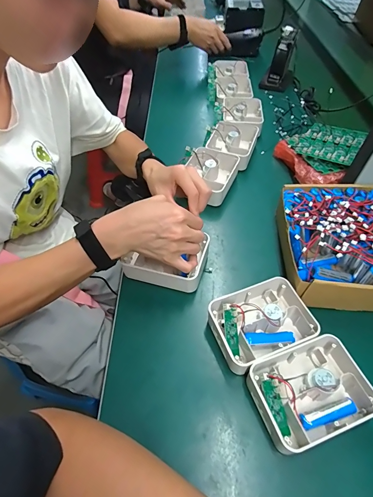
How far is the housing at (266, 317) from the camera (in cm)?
43.3
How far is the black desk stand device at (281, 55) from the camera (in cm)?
90.5
